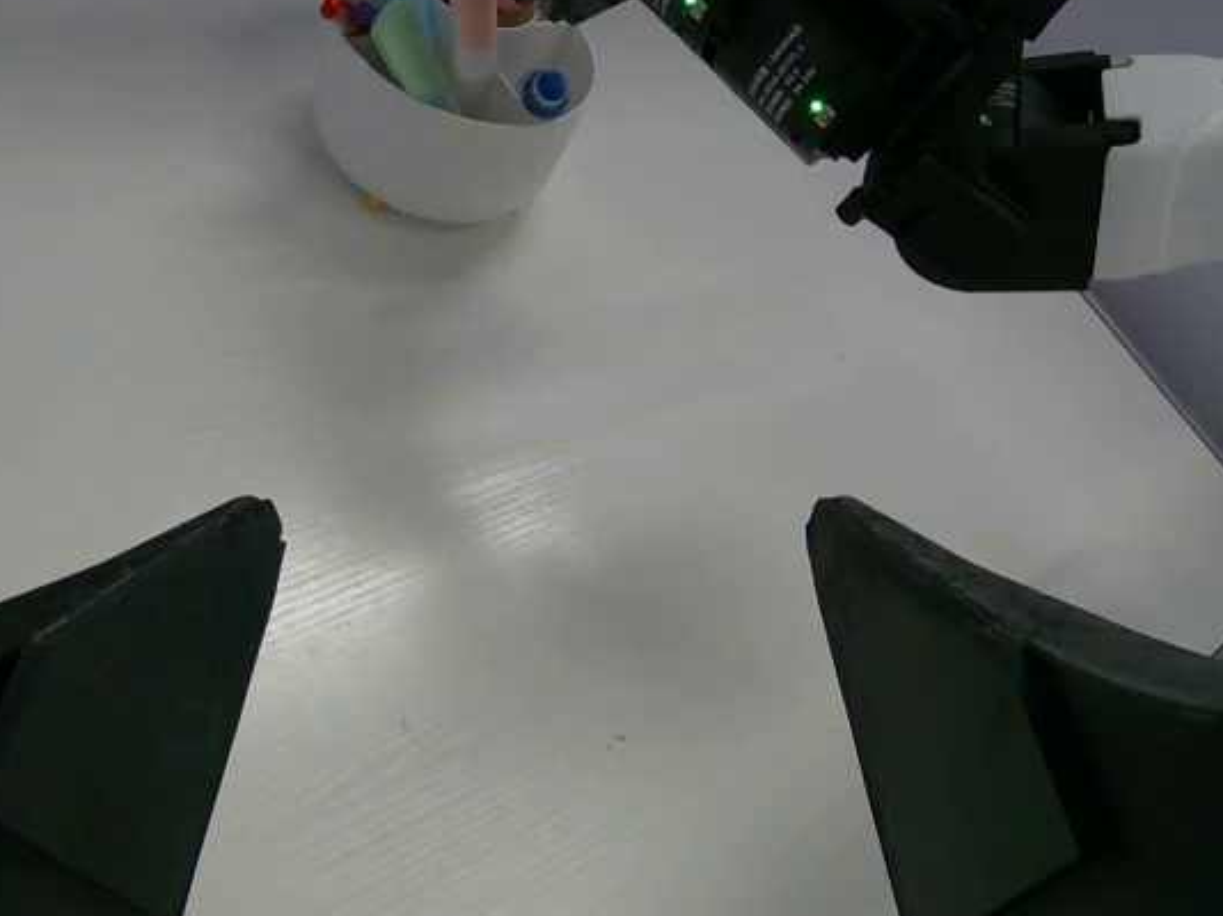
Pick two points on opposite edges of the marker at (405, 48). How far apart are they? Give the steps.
Physical size: about 5.2 cm
Edges: (384, 8), (437, 106)
Size in the image = sqrt((437 - 384)^2 + (106 - 8)^2) = 111 px
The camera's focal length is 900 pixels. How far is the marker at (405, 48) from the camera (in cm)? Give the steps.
Depth = focal length * physical size / size in the image = 900 * 5.2 / 111 = 42.2 cm
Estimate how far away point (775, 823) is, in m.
0.41
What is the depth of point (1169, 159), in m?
0.28
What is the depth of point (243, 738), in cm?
34.7
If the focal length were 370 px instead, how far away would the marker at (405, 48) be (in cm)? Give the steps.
Depth = focal length * physical size / size in the image = 370 * 5.2 / 111 = 17.3 cm
